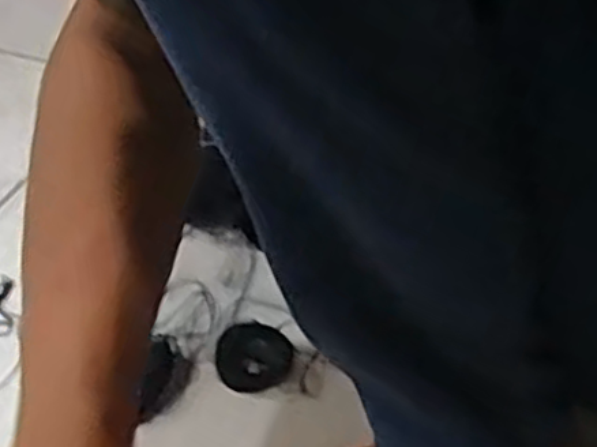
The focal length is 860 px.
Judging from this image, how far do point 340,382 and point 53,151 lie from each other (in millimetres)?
238

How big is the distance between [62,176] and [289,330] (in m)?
0.213

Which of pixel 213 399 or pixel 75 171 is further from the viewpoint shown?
pixel 213 399

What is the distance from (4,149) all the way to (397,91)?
55.1 cm

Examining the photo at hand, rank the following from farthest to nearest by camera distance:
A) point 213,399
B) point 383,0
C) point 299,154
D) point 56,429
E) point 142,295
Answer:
1. point 213,399
2. point 142,295
3. point 56,429
4. point 299,154
5. point 383,0

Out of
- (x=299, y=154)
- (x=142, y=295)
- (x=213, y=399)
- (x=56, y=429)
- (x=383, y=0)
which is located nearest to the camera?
(x=383, y=0)

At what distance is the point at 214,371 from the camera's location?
1.837 feet

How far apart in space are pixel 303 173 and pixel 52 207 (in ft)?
0.552

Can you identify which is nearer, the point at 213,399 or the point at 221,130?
the point at 221,130

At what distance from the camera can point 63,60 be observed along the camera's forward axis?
42.4 cm

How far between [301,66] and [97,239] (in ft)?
0.580

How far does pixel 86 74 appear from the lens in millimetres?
413

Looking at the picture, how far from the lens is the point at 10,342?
58.6 cm

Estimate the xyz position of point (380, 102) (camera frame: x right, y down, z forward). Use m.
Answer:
(0.025, -0.035, 0.257)

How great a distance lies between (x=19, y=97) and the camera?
776mm

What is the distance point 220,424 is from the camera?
53.2 cm

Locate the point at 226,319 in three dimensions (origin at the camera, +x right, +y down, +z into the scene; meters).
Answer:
(-0.048, 0.066, 0.590)

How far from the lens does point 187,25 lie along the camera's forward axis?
0.853 ft

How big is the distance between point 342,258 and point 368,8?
100 mm

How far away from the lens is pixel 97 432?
0.356 metres

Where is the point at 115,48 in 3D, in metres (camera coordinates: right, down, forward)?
(-0.081, -0.077, 0.408)

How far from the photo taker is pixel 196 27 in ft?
0.849

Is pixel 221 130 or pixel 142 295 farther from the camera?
pixel 142 295
